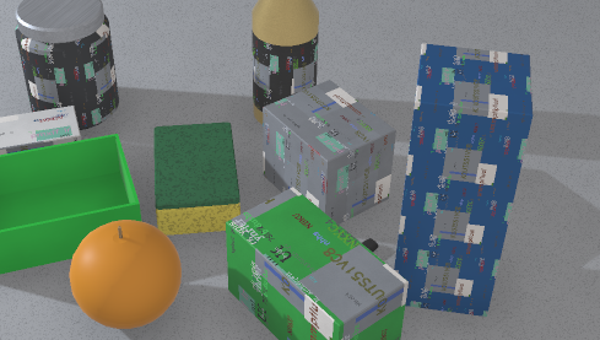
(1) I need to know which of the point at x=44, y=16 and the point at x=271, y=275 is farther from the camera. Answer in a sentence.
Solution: Of the point at x=44, y=16 and the point at x=271, y=275, the one with the larger depth is the point at x=44, y=16.
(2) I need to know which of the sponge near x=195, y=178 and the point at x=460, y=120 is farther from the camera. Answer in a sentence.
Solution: Of the sponge near x=195, y=178 and the point at x=460, y=120, the one with the larger depth is the sponge near x=195, y=178.
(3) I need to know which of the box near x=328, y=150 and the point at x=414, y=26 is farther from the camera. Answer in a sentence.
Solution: Of the box near x=328, y=150 and the point at x=414, y=26, the one with the larger depth is the point at x=414, y=26.
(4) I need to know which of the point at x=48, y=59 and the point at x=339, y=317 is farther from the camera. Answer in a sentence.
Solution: Of the point at x=48, y=59 and the point at x=339, y=317, the one with the larger depth is the point at x=48, y=59.
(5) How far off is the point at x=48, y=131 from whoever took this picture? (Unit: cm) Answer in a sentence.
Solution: The distance between the lens and the point at x=48, y=131 is 80.0 cm.
